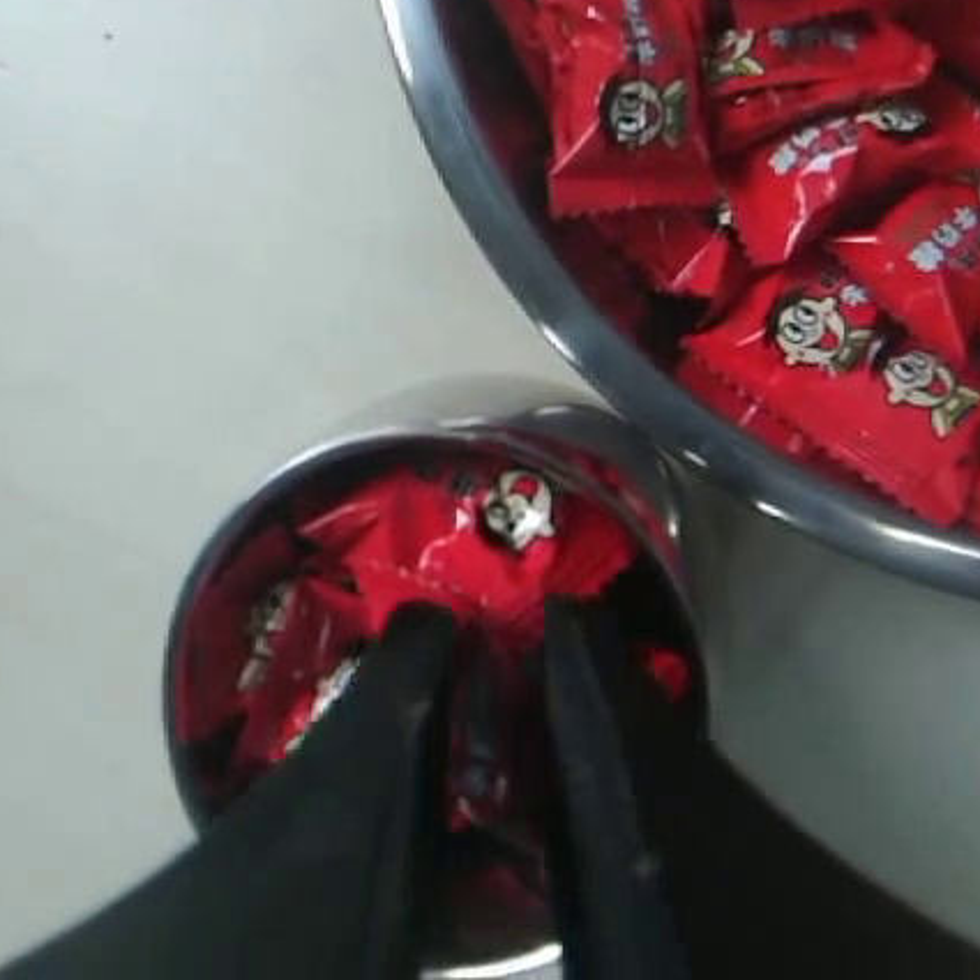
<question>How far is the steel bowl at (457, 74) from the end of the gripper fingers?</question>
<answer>It measures 9.5 centimetres.</answer>
